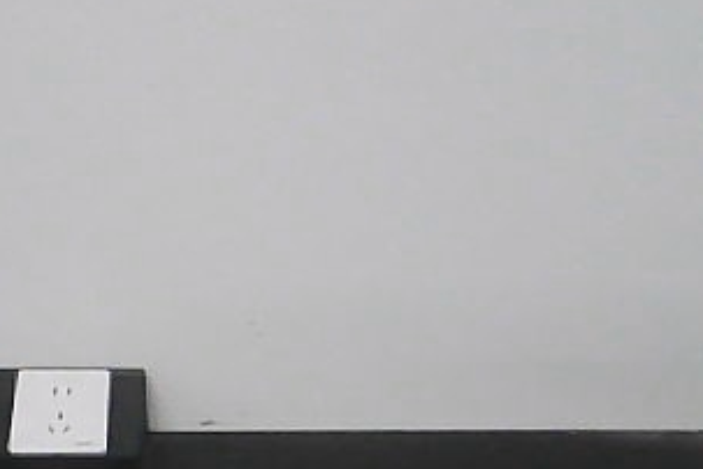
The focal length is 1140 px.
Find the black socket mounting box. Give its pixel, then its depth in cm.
(128, 458), 101.7 cm
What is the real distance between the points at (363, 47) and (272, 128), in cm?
10.1
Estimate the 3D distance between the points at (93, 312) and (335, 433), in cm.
25.5
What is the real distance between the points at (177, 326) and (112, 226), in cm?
11.1
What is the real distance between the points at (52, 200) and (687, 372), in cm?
61.6
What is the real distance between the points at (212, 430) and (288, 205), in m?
0.232
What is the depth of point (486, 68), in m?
0.961
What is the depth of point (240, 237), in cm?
102.0
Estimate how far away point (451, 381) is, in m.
1.079
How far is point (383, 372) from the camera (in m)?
1.078
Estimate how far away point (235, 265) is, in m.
1.032
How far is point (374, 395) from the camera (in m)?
1.086
